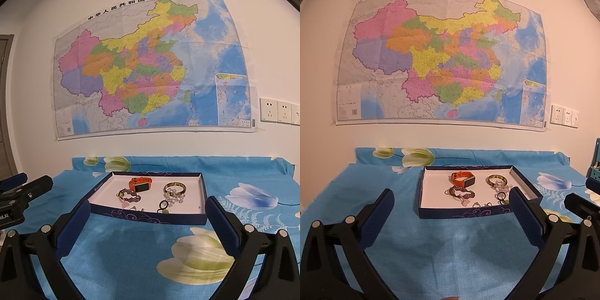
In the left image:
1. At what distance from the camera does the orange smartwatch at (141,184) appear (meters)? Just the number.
0.382
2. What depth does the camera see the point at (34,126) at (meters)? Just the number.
0.706
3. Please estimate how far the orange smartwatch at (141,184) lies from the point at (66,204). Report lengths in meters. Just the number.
0.231
